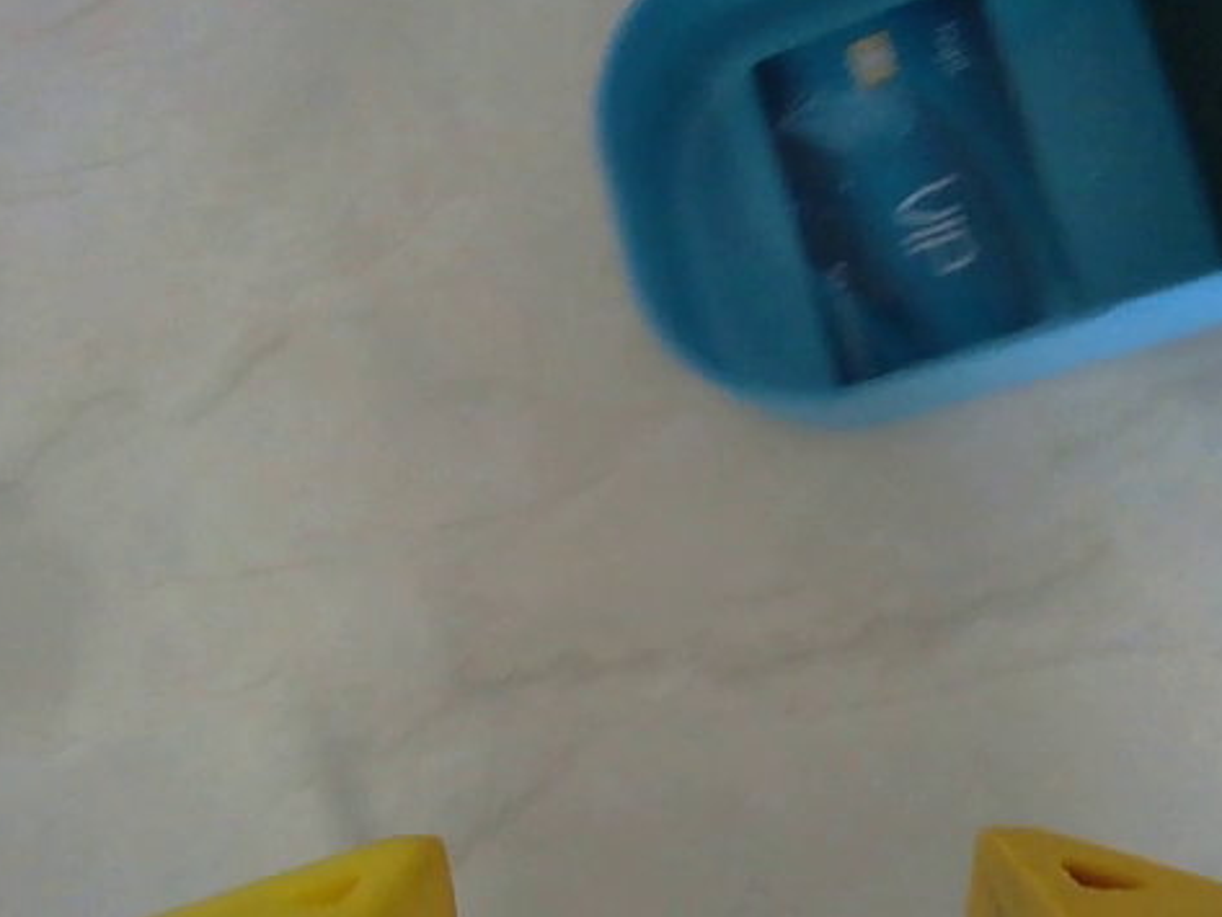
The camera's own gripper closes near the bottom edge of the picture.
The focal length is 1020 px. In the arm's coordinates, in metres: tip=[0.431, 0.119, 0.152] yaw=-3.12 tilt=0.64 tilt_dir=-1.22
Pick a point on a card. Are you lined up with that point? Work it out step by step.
Card: at (910, 169)
Where the gripper would land if it went straight down: (850, 753)
Offset right in the picture ≈ 0.019 m
Offset up in the picture ≈ 0.128 m
Picture right, in the arm's axes = (cos(yaw), sin(yaw)) = (cos(-3.12), sin(-3.12)) = (-1.000, -0.022)
Picture up, in the arm's axes = (-sin(yaw), cos(yaw)) = (0.022, -1.000)
Move = offset right × picture right + offset up × picture up = 0.019 × (-1.000, -0.022) + 0.128 × (0.022, -1.000) = (-0.016, -0.128) m
Goal = tip + move = (0.431, 0.119) + (-0.016, -0.128) = (0.415, -0.009) m
Length of the move = √((-0.016)² + (-0.128)²) = 0.129 m
Lined up (within 0.02 m)? 0.129 ≥ 0.02, so no
